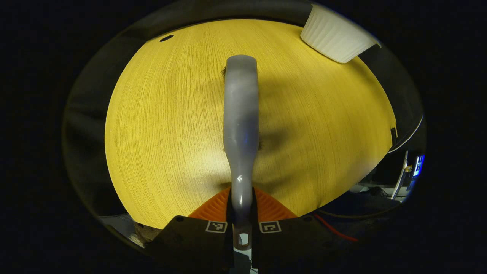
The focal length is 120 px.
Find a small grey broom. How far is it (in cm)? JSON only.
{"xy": [240, 121], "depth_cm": 10.9}
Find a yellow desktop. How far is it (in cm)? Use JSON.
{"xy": [163, 125], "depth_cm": 14.9}
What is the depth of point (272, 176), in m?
0.157
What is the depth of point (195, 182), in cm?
14.6
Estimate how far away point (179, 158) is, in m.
0.147
